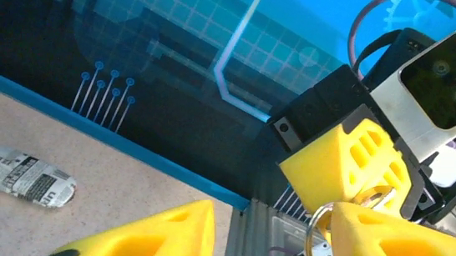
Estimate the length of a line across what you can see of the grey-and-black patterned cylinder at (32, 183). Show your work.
Actual size ≈ 6.5 cm
Endpoints: (26, 200), (41, 160)
Size in pixels = √((41 − 26)² + (200 − 160)²) = 43 px
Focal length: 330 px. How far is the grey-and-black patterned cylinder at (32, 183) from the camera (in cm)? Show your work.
Distance = focal length × actual size / size in pixels = 330 × 6.5 / 43 = 49.9 cm
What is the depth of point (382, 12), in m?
0.651
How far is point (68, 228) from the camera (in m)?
0.502
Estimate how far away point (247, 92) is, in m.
0.721
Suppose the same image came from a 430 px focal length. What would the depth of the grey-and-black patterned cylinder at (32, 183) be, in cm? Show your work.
Distance = focal length × actual size / size in pixels = 430 × 6.5 / 43 = 65.0 cm
